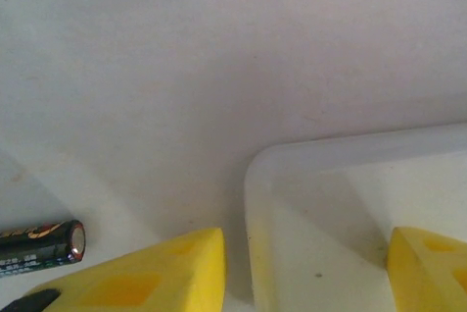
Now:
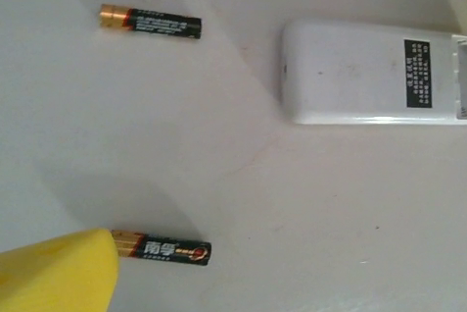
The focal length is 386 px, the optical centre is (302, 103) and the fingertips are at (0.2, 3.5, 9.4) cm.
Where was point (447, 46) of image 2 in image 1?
out of view
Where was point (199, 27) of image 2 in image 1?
[66, 246]
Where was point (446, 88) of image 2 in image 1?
out of view
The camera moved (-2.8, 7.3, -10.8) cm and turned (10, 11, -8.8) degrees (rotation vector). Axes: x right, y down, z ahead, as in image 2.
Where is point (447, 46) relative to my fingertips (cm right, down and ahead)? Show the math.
Same point in image 1: out of view, so can't triangulate
Estimated depth ~ 21.9 cm
Right of the camera = (x - centre x) * depth / focal length = (447 - 302) * 21.9 / 386 = 8.2 cm
Down from the camera = (y - centre y) * depth / focal length = (46 - 103) * 21.9 / 386 = -3.2 cm
Offset = (right, down, depth) - fingertips = (8.2, -3.2, 21.9) - (0.2, 3.5, 9.4) = (8.0, -6.7, 12.5) cm
If I closed now, would that point be between the fingertips? no
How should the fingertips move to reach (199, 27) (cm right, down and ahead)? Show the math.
Same point in image 1: (66, 246)
Lens distortion: small
Corrected for the turn = (66, 246) rotated by (-10, -11, 8.8) degrees = (-111, 306)
Parallax in x = -111 - 199 = -310 px
Pixels from centre = -111 - 302 = -413 px
Depth = (focal length * move right - pixels from centre * move ahead) / parallax = (386 * (-2.8) - (-413) * (-10.8)) / (-310) = (-1080.8 - 4460.4) / (-310) = -5541.2 / (-310) = 17.9 cm
Right of the camera = (x - centre x) * depth / focal length = (199 - 302) * 17.9 / 386 = -4.8 cm
Down from the camera = (y - centre y) * depth / focal length = (27 - 103) * 17.9 / 386 = -3.5 cm
Offset = (right, down, depth) - fingertips = (-4.8, -3.5, 17.9) - (0.2, 3.5, 9.4) = (-5.0, -7.0, 8.5) cm
If I closed now, would that point be between the fingertips? no
